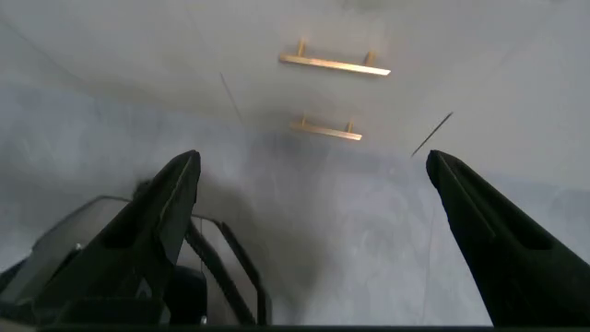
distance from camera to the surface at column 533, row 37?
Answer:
323 mm.
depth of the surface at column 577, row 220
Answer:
694 mm.
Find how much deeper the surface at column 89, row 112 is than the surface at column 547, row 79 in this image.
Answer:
483 mm.
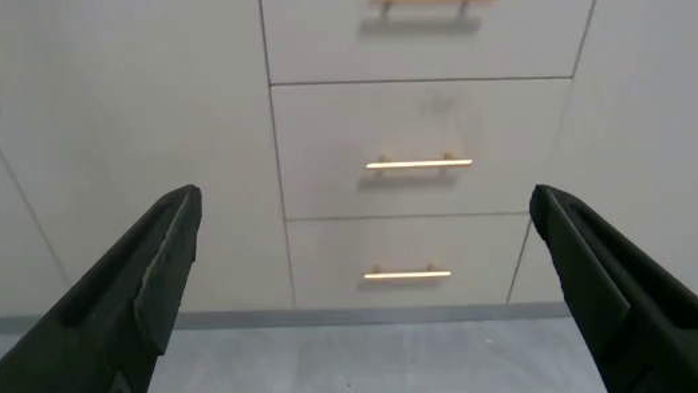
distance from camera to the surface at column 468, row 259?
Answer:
801 mm.
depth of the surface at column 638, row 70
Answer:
607 mm.
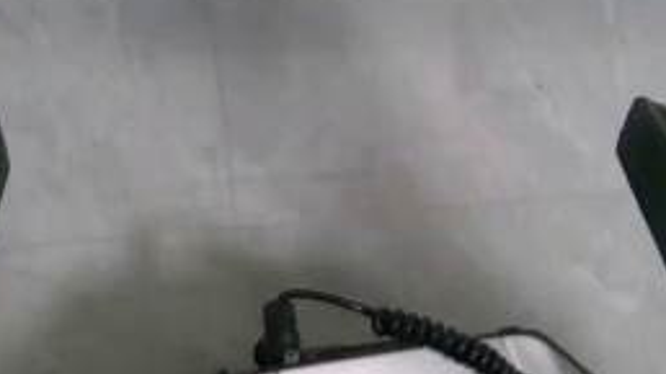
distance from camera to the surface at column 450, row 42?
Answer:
968 mm.
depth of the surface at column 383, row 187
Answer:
902 mm.
